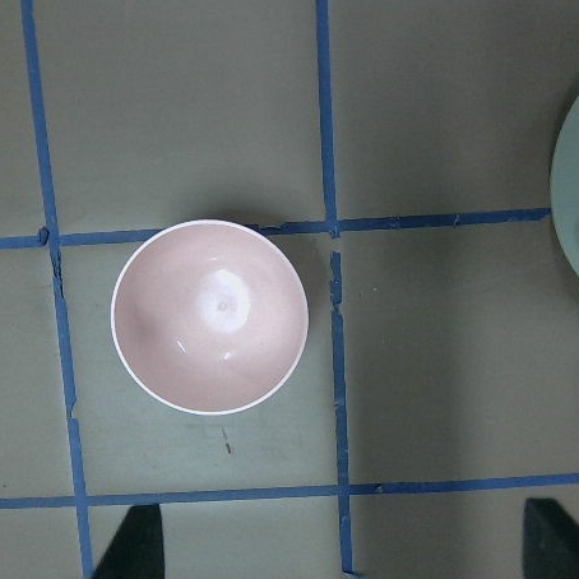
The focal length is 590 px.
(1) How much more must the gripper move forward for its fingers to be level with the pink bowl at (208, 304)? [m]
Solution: 0.347
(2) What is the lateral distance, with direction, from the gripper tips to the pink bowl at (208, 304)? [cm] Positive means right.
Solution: -8.5
